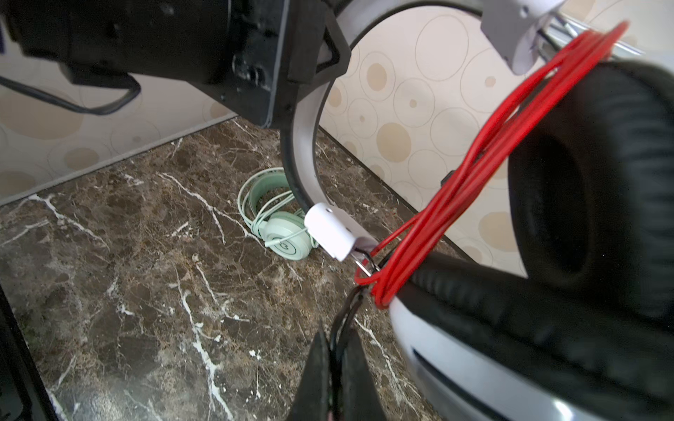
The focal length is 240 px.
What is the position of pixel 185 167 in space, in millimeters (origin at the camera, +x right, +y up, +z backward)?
(-360, 89, -563)

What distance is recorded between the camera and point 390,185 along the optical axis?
712 millimetres

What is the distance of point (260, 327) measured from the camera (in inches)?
16.66

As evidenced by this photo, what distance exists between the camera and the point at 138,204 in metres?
0.493

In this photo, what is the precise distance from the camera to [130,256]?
43.8 cm

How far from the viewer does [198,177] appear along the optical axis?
0.557 metres

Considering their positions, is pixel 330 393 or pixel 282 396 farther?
pixel 282 396

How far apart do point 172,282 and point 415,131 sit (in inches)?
23.59

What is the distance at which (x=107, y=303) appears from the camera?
39.3 cm

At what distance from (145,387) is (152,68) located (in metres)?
0.455

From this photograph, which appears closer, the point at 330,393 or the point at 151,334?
the point at 330,393

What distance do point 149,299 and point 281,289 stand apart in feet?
0.730

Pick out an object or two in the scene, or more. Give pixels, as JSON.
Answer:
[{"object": "thin red cord", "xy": [474, 172]}]

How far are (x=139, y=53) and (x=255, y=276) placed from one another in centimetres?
44.1

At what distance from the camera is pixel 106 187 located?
1.626 ft

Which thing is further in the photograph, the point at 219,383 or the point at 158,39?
the point at 219,383

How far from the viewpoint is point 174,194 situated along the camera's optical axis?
0.521 m

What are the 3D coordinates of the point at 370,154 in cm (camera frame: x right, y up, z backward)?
(10.1, 14.7, -71.1)
